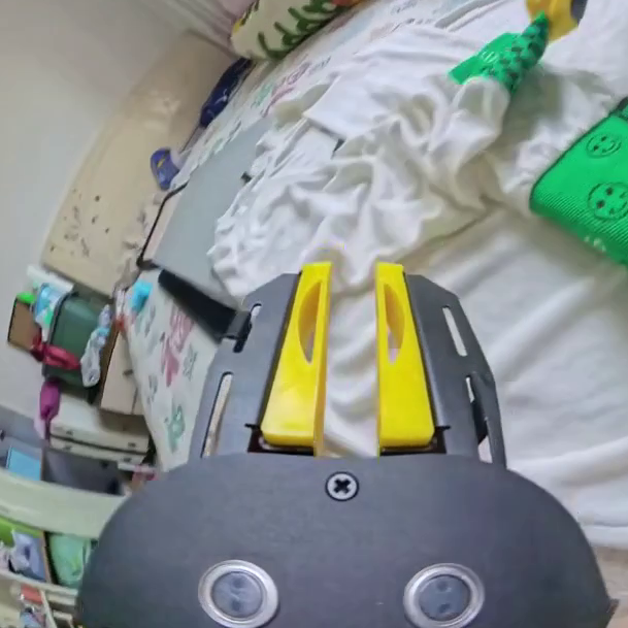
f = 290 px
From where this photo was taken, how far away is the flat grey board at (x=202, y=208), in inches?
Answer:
The camera is 34.2 inches from the flat grey board at (x=202, y=208).
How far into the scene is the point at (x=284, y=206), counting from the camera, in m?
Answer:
Approximately 0.440 meters.
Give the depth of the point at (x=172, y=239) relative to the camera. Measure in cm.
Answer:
108.7 centimeters, roughly.
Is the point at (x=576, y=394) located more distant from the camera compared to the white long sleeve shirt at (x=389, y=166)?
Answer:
No.
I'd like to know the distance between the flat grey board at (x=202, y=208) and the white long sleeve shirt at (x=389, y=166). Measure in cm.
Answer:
About 76.0 centimeters.
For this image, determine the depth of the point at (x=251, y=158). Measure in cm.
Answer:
Roughly 67.3 centimeters from the viewpoint.
